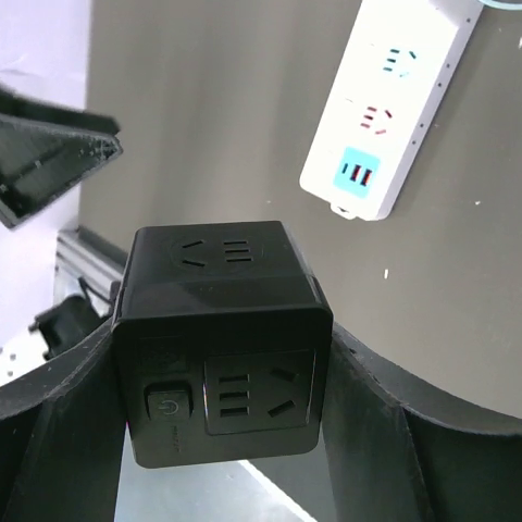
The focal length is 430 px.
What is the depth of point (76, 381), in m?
0.088
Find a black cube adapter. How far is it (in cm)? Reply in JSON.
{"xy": [223, 318], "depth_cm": 10.8}
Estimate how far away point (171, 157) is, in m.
0.542
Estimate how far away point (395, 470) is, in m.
0.074
